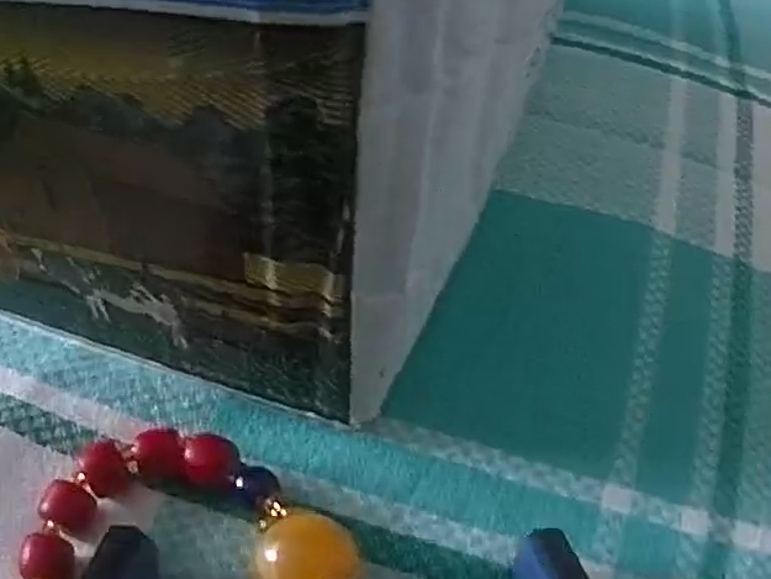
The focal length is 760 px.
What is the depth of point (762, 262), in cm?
16.7
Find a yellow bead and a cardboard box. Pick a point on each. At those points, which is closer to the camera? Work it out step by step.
Yellow bead: pixel (307, 557), depth ≈ 11.0 cm
Cardboard box: pixel (136, 29), depth ≈ 8.1 cm
Compare the depths: 8.1 < 11.0
Closer to the camera: cardboard box
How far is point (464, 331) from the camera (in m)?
0.153
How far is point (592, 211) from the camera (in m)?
0.175
